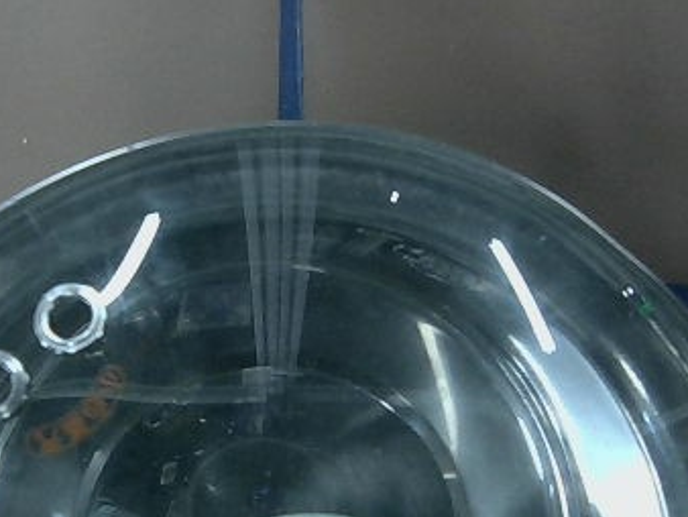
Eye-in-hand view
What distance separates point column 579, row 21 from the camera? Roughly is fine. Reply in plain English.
Point column 579, row 21 has a depth from the camera of 15 in.
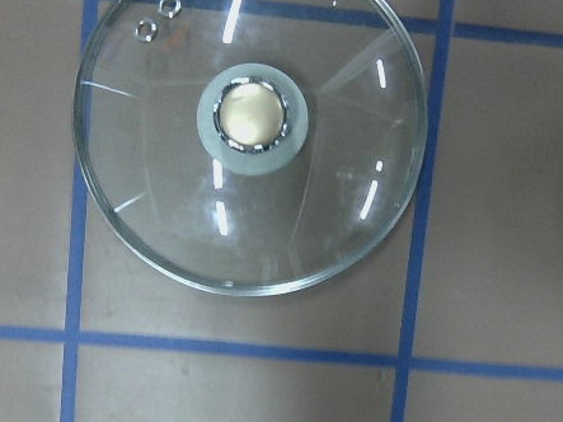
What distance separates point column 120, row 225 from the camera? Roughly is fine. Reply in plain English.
Point column 120, row 225 has a depth from the camera of 15 in.
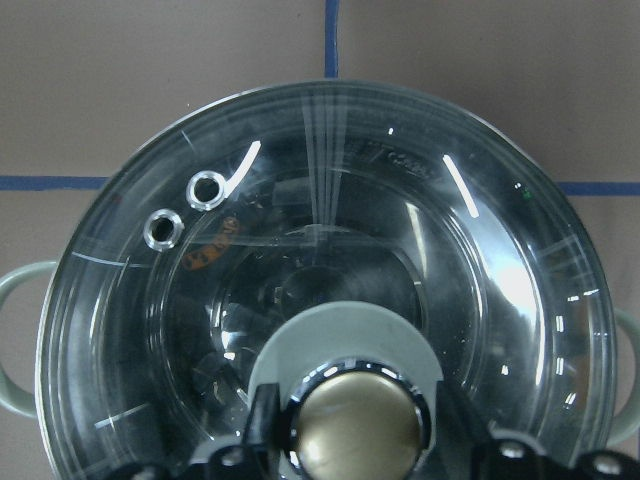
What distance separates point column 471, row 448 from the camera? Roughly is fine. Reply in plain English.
Point column 471, row 448 has a depth from the camera of 5 in.
